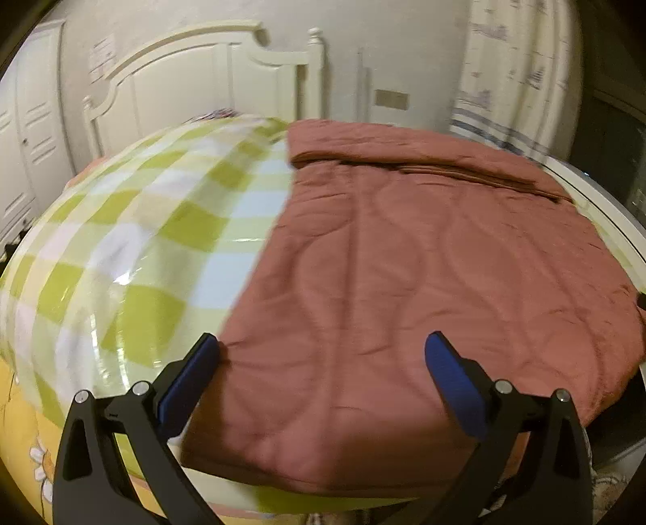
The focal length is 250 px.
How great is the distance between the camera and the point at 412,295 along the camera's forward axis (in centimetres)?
14.1

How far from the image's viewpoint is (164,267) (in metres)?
0.163

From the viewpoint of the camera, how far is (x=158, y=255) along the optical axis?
0.549 feet

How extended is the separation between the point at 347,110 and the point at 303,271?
1180mm

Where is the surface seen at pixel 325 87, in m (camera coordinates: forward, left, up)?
(0.974, -0.018, 0.849)

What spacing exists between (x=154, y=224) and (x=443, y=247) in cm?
24.1

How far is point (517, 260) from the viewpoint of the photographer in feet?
0.534

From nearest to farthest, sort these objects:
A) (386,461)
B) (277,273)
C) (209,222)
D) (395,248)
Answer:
(386,461) → (277,273) → (395,248) → (209,222)

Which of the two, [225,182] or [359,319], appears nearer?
[359,319]

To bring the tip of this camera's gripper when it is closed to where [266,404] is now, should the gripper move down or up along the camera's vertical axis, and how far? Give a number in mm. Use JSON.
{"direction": "down", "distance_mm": 27}

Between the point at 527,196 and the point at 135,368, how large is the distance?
1.524 ft

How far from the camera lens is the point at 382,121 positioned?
108.2 cm

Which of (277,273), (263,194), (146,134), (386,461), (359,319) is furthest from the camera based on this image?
(146,134)

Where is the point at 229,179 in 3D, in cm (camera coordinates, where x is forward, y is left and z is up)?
(28.0, 11.3, 10.5)

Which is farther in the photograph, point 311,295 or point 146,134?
point 146,134

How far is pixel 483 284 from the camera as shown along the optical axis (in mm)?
145

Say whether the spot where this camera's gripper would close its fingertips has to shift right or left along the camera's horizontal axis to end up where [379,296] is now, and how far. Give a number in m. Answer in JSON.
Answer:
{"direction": "right", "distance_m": 0.034}

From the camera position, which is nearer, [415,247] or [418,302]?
[418,302]

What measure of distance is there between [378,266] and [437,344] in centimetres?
7.5

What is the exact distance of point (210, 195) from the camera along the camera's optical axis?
0.797 ft

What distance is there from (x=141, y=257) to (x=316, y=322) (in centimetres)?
14.5

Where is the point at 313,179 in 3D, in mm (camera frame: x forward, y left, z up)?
(239, 8, 85)

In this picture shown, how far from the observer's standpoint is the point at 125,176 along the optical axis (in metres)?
0.226

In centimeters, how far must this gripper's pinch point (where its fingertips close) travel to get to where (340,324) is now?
1.1

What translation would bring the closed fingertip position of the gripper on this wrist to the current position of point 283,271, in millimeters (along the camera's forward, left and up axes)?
(24, 23, 31)

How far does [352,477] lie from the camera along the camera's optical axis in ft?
0.239
